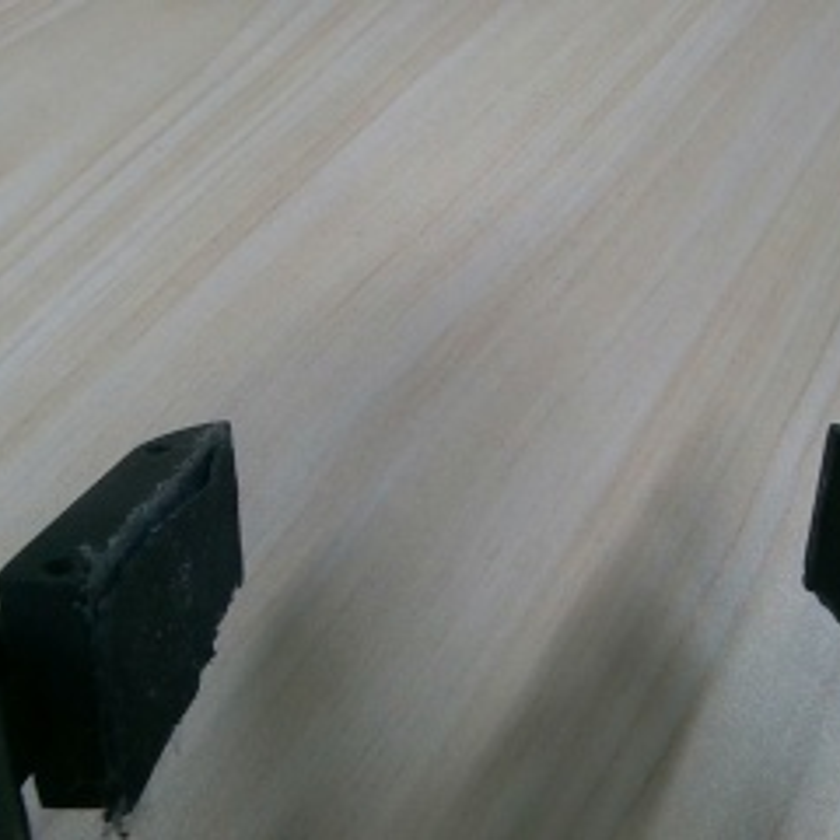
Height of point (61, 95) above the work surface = 0.00m
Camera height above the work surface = 0.12m
